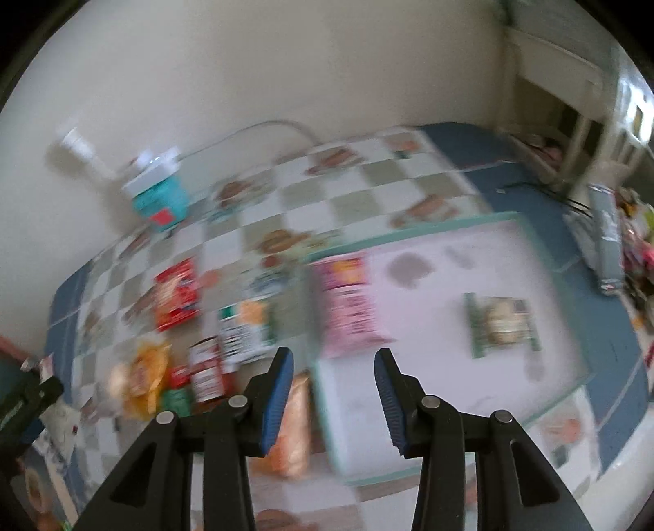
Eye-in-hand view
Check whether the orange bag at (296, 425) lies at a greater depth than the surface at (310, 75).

No

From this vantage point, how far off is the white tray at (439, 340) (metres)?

0.229 m from the camera.

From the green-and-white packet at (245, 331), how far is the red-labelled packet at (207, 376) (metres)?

0.065 m

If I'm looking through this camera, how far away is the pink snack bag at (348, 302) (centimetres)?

I'd say 22.5 cm.

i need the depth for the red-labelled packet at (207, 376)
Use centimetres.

Roughly 22.4 cm from the viewpoint.

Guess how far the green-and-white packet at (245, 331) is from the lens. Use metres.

0.240 m from the camera.

